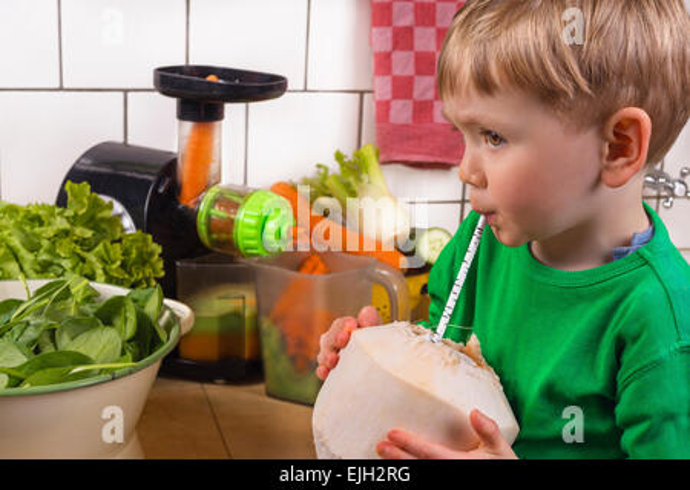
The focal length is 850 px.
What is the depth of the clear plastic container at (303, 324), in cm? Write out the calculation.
Opposite edges: (258, 317), (409, 317)
Real size: about 17.8 cm
Size in pixels = 409 - 258 = 151 px
Distance = focal length * real size / size in pixels = 850 * 17.8 / 151 = 100.2 cm
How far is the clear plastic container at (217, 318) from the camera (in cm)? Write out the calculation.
Opposite edges: (218, 254), (218, 383)
Real size: about 15.5 cm
Size in pixels = 383 - 254 = 129 px
Distance = focal length * real size / size in pixels = 850 * 15.5 / 129 = 102.1 cm
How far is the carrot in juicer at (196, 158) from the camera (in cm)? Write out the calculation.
Opposite edges: (196, 121), (194, 204)
Real size: about 9.9 cm
Size in pixels = sqrt((196 - 194)^2 + (204 - 121)^2) = 83 px
Distance = focal length * real size / size in pixels = 850 * 9.9 / 83 = 101.4 cm
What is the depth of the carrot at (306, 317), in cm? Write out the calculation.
Opposite edges: (313, 252), (298, 368)
Real size: about 13.8 cm
Size in pixels = sqrt((313 - 298)^2 + (368 - 252)^2) = 117 px
Distance = focal length * real size / size in pixels = 850 * 13.8 / 117 = 100.3 cm
